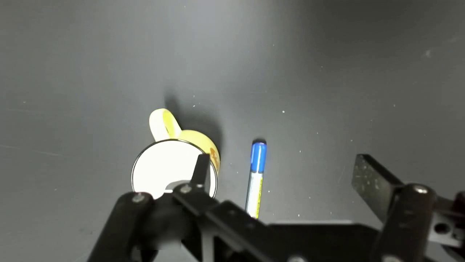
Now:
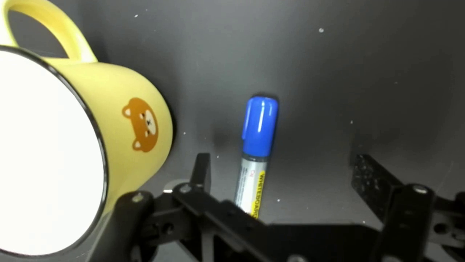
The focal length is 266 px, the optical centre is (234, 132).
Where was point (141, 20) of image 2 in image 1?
[198, 107]
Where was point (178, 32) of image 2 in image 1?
[217, 113]
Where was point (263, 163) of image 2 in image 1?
[261, 174]
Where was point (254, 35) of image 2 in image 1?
[254, 114]
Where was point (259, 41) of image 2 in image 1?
[256, 117]
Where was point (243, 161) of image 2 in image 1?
[252, 173]
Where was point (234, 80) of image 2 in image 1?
[245, 134]
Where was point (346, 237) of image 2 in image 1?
on the gripper
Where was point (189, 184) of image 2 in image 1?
on the gripper
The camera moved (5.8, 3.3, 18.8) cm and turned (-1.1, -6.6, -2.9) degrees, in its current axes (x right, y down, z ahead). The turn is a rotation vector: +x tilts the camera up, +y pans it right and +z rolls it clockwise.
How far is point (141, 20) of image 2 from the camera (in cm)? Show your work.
Match in image 1: (198, 107)
Lens distortion: small
Without the rotation = (198, 107) rotated by (1.1, 6.6, 2.9) degrees = (230, 101)
Disparity in x = 230 - 141 = 89 px
Pixels from centre = 230 - 234 = -4 px
Depth = (focal length × move right - pixels from centre × move ahead) / disparity = (266 × 5.8 - (-4) × 18.8) / 89 = (1542.8 - (-75.2)) / 89 = 1618 / 89 = 18.2 cm
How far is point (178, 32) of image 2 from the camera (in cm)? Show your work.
Match in image 1: (217, 113)
Lens distortion: small
Without the rotation = (217, 113) rotated by (1.1, 6.6, 2.9) degrees = (249, 108)
Disparity in y = 108 - 32 = 76 px
Pixels from centre = 108 - 132 = -24 px
Depth = (focal length × move down - pixels from centre × move ahead) / disparity = (266 × 3.3 - (-24) × 18.8) / 76 = (877.8 - (-451.2)) / 76 = 1329 / 76 = 17.5 cm
